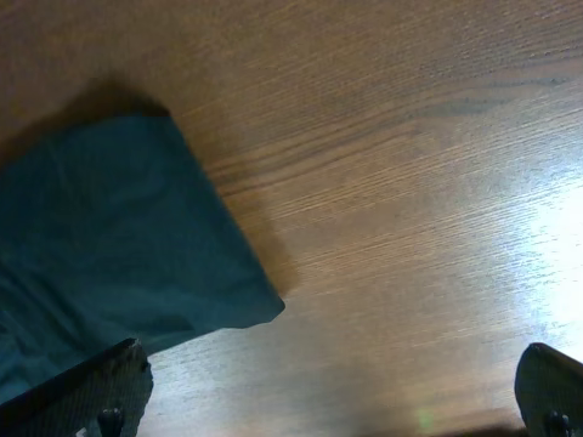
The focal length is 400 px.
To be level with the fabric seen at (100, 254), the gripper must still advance 0.19 m.
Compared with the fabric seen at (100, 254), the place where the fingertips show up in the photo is lower.
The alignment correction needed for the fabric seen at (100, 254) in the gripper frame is 0.18 m left and 0.08 m down.
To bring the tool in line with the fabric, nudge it left.
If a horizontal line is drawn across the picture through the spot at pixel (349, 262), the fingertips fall below it.
